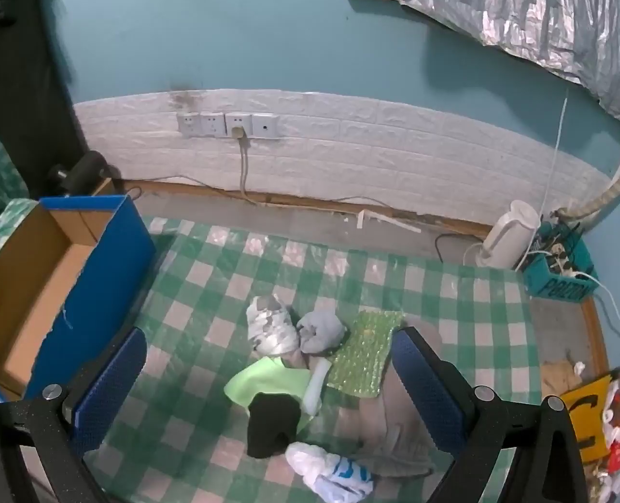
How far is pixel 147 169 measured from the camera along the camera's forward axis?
1.03m

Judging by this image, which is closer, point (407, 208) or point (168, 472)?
point (168, 472)

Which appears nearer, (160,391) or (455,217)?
(160,391)

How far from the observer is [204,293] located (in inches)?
15.11

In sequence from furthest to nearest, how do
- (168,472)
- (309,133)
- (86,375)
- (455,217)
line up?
(455,217) → (309,133) → (168,472) → (86,375)

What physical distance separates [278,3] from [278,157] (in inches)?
19.38

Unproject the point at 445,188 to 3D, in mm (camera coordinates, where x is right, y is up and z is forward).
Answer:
(460, 205, 916)

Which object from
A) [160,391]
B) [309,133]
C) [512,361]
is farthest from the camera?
[309,133]

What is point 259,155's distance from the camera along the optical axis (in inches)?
36.72

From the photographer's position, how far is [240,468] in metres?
0.25

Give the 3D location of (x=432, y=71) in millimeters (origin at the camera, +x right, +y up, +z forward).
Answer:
(342, 467, 636)

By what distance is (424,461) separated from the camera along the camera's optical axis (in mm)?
227

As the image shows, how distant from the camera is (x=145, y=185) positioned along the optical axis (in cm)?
107.7

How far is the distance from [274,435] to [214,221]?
34.30 inches

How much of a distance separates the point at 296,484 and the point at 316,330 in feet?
0.58

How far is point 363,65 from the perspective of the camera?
2.179 ft

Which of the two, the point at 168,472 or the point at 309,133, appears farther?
the point at 309,133

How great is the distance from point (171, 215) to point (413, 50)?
3.182 ft

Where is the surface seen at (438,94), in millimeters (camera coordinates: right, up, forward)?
(366, 421, 685)

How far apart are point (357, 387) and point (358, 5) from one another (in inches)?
30.81

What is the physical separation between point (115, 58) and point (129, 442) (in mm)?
1045

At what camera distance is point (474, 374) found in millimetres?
337

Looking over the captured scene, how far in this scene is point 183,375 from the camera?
312 mm
